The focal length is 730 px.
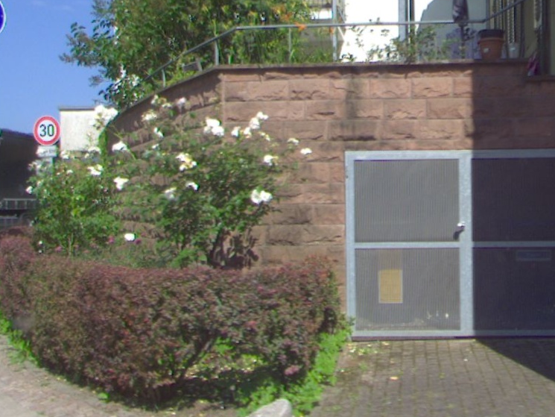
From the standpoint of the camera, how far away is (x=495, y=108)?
6283 mm

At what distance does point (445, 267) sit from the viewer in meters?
6.43

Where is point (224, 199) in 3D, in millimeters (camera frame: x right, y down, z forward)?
(-364, -62, 5427)

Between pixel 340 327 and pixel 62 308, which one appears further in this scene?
pixel 340 327

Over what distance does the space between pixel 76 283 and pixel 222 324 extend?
4.78ft

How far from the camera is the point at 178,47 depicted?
33.0 ft

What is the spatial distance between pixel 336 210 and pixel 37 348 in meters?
2.92

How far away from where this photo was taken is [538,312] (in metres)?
6.28

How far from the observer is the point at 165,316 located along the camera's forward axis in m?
4.52

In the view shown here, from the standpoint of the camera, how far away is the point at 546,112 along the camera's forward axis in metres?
6.18

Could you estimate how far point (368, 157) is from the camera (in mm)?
6553

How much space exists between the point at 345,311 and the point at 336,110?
1740 millimetres

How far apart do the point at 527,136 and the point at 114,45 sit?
5.97 metres

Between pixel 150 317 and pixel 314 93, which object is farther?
pixel 314 93

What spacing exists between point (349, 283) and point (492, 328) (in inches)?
54.0

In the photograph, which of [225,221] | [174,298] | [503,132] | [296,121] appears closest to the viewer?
[174,298]

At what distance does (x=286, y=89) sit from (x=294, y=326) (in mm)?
2632

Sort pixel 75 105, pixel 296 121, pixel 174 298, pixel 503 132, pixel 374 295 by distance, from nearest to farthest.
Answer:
pixel 174 298
pixel 503 132
pixel 296 121
pixel 374 295
pixel 75 105

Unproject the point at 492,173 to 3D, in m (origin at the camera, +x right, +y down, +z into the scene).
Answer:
(2.36, -0.37, 7.82)

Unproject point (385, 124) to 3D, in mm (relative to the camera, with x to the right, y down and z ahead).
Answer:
(980, -732, 6519)

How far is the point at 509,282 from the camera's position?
248 inches

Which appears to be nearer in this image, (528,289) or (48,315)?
(48,315)

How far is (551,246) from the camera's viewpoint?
620cm
